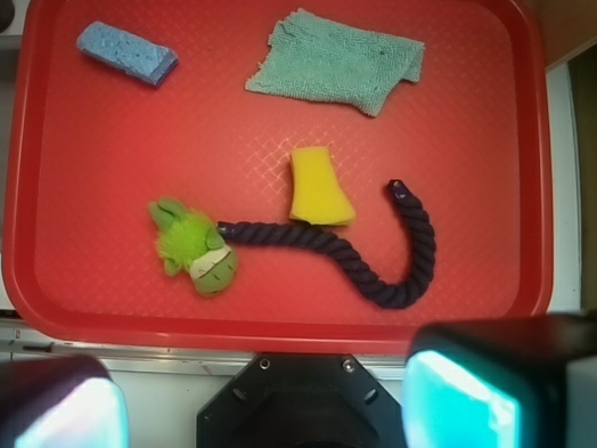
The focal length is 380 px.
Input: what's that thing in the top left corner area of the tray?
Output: It's a blue sponge.
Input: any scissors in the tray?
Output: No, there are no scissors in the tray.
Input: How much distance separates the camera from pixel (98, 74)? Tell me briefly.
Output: Roughly 270 millimeters from the viewpoint.
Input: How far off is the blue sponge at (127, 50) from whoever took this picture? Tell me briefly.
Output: It's roughly 258 millimeters from the lens.
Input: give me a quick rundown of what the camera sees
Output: A red tray holds a blue sponge, a folded green cloth, a yellow sponge and a dark twisted rope toy with a fuzzy green animal head. Parts of the gripper show along the bottom edge, with a cyan glow on both sides.
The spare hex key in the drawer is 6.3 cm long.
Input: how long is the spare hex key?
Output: 6.3 cm
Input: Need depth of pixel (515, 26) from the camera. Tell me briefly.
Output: It's roughly 284 millimeters from the lens.
